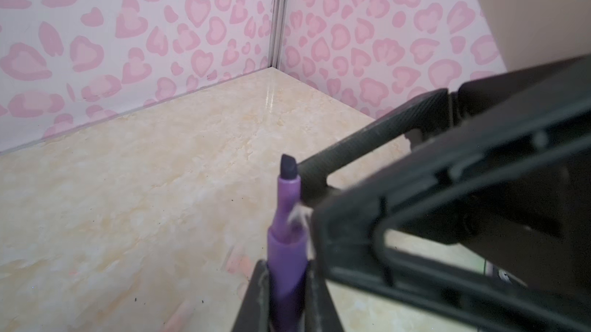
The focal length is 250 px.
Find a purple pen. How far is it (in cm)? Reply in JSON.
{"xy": [286, 235], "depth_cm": 8.3}
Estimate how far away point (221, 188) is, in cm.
43.6
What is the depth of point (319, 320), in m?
0.06
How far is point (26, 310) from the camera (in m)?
0.27
